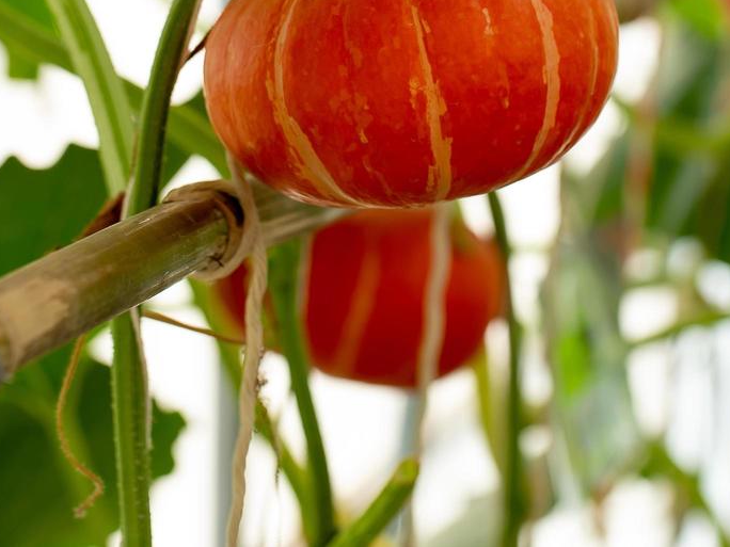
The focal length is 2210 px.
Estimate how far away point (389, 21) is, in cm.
83.5
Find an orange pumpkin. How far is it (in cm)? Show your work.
Position in the image: (413, 65)
Endpoints: (209, 106), (614, 27)
Apparent size = √((614 − 209)² + (106 − 27)²) = 413 px
Physical size ≈ 15.7 cm
Depth = focal length × physical size / apparent size = 2210 × 15.7 / 413 = 84.0 cm
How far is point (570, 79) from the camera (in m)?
0.844
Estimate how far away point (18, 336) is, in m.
0.728
